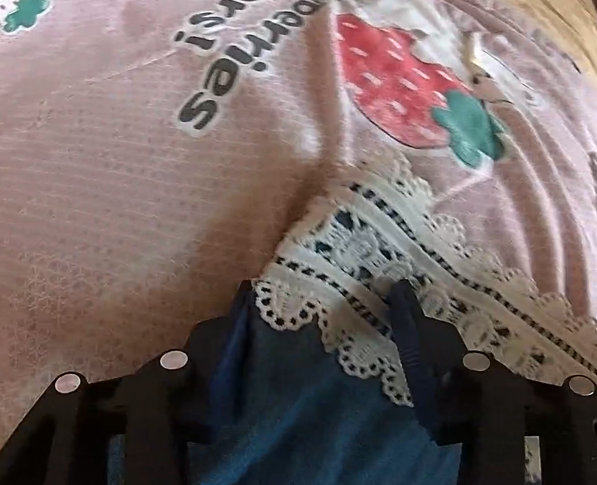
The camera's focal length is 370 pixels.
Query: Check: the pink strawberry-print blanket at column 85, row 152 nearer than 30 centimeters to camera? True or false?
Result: True.
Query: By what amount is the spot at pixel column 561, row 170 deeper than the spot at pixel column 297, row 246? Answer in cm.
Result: Estimated 6.8 centimeters.
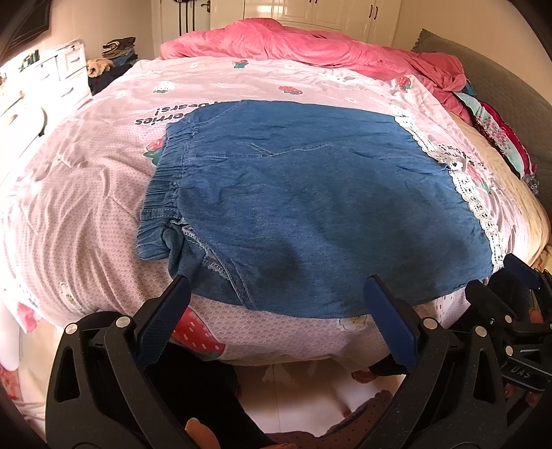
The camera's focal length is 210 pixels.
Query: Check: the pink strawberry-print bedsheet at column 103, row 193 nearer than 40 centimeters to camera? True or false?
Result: True.
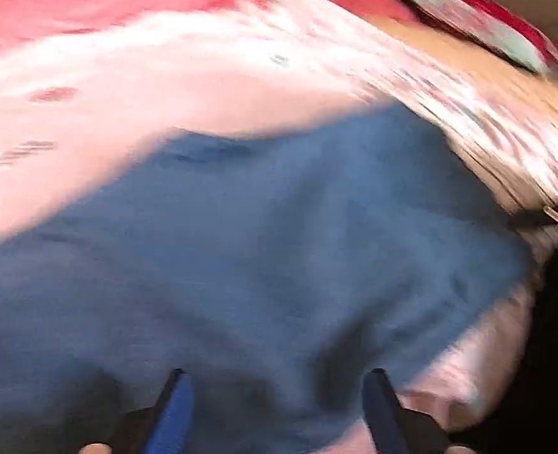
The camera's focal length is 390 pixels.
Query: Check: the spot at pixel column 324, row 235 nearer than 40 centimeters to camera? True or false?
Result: True.
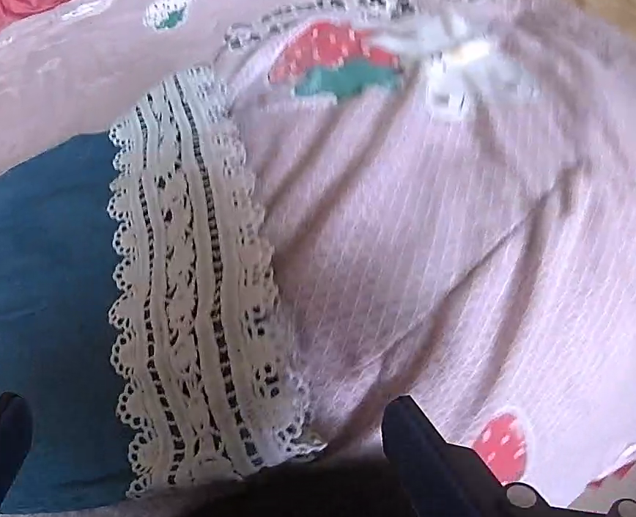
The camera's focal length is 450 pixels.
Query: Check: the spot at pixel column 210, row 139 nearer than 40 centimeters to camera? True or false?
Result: True.
